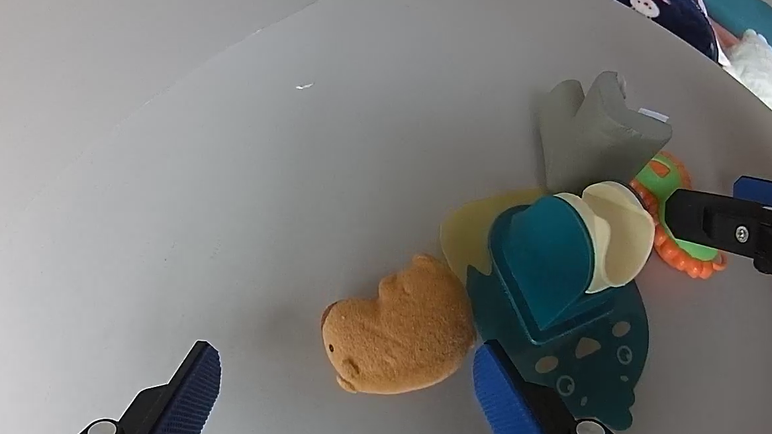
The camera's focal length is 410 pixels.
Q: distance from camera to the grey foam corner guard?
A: about 12.1 cm
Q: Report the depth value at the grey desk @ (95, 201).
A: about 16.9 cm
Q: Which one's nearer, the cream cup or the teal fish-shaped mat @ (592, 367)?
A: the cream cup
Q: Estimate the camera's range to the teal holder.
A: about 12.3 cm
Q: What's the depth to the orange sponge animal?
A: about 10.8 cm
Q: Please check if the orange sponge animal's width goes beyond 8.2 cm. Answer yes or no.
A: no
